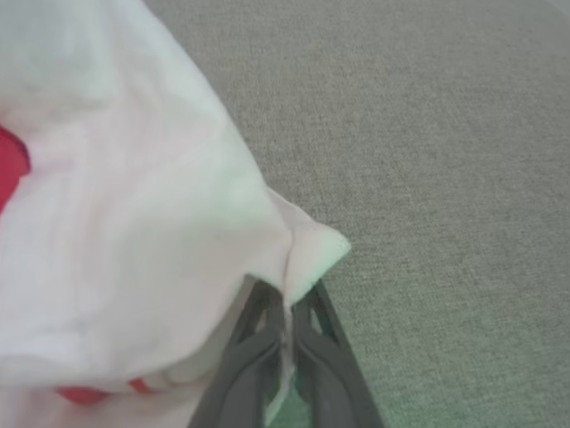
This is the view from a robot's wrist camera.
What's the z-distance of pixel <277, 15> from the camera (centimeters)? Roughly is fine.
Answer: Roughly 22 cm.
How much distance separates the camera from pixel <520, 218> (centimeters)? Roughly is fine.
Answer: It's 16 cm away.
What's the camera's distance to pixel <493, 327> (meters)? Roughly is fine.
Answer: It's about 0.13 m away.
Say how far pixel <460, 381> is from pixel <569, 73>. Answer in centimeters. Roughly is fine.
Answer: approx 20 cm
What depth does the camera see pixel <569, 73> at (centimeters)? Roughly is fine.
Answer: I'd estimate 23 cm.
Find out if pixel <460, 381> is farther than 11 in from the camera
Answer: No
